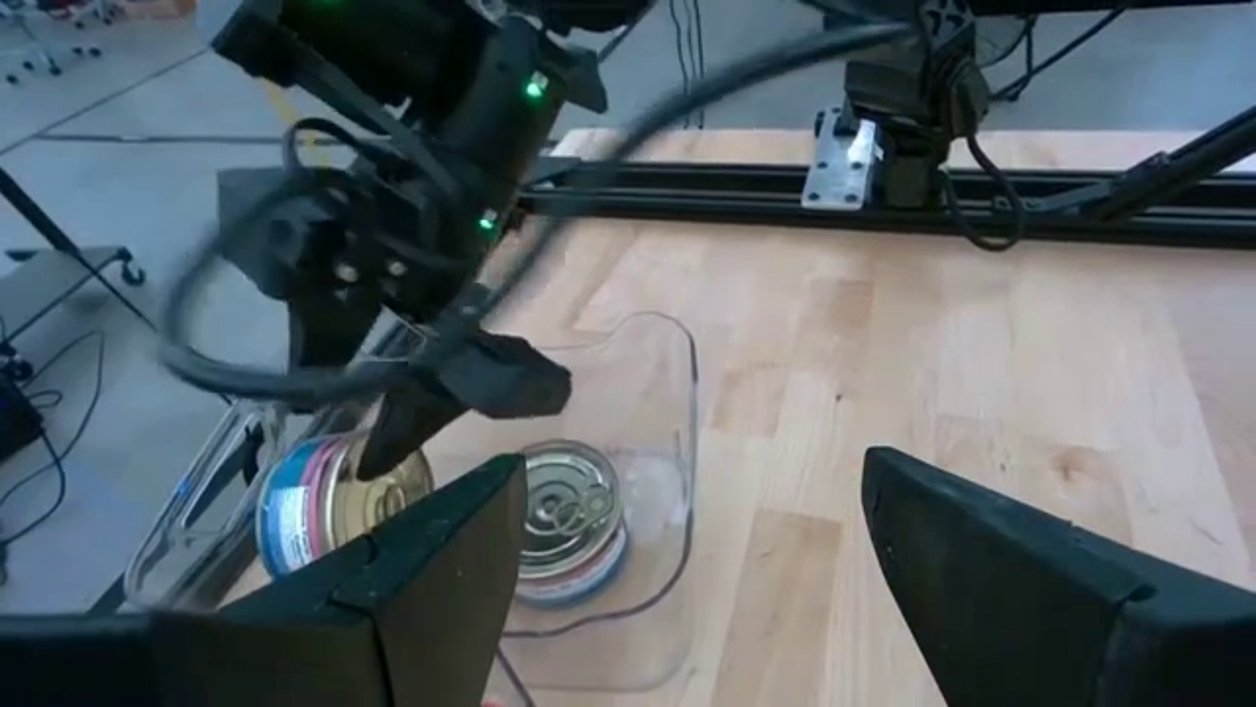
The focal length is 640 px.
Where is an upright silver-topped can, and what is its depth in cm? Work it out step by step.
Position in the image: (570, 515)
Edges: (570, 600), (577, 441)
Span in the image = √((577 − 570)² + (600 − 441)²) = 159 px
True span ≈ 9.1 cm
Distance = focal length × true span ÷ span in the image = 640 × 9.1 ÷ 159 = 36.6 cm
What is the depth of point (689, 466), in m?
0.40
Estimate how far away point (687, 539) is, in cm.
36.1
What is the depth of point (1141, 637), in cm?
5.4
